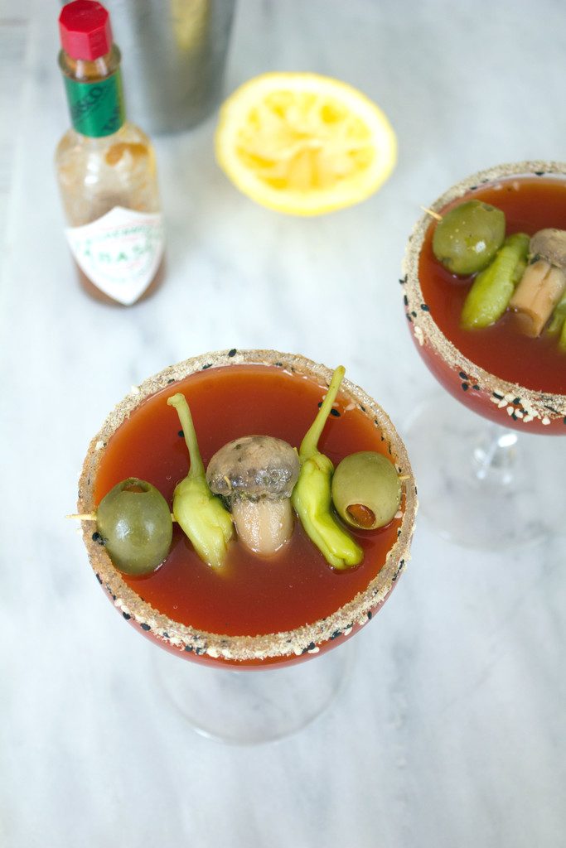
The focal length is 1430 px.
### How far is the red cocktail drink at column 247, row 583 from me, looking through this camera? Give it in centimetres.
41.9 cm

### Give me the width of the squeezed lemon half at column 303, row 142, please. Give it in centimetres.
5.9 cm

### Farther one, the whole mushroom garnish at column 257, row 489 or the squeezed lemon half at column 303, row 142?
the squeezed lemon half

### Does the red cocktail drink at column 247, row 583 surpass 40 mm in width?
yep

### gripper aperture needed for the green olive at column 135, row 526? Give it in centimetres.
2.1 cm

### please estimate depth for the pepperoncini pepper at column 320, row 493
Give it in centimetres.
41.9 cm

